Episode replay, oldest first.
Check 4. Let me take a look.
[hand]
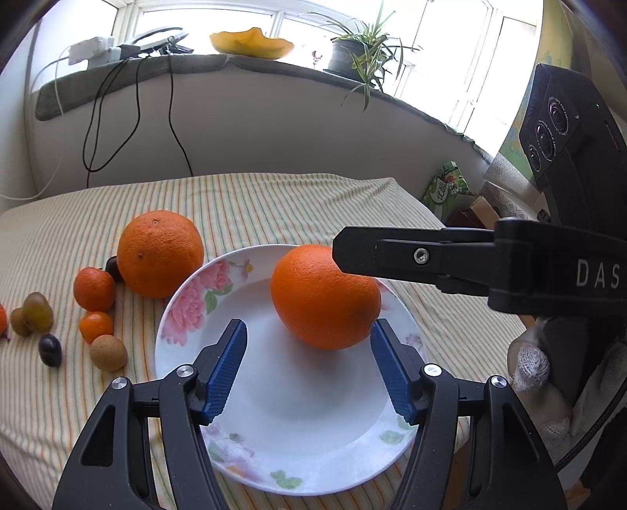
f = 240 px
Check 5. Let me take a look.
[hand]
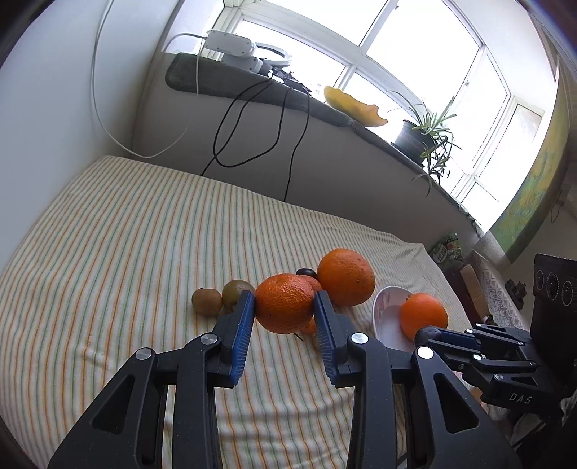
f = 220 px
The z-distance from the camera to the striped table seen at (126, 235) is 19.5 cm.
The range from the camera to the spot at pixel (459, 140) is 132.9 cm.
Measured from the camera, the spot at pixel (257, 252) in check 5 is 27.5 cm away.
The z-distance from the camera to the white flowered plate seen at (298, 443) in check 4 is 11.0 cm.
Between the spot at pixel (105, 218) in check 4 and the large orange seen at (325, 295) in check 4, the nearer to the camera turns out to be the large orange seen at (325, 295) in check 4.
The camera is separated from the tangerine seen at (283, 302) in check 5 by 11.2 cm.
